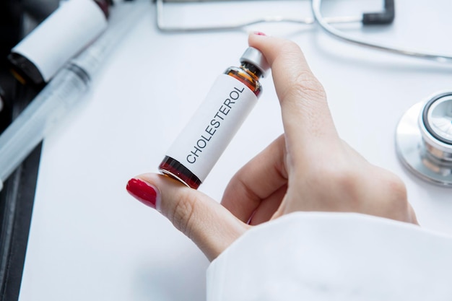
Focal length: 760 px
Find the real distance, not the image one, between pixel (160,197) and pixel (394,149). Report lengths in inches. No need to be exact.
5in.
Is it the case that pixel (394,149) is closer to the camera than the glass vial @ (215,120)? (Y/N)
N.
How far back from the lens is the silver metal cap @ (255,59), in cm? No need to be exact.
32cm.
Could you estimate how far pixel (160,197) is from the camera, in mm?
312mm.
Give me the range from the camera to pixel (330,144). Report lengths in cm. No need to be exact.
29cm.
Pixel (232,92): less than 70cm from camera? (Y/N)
Y.
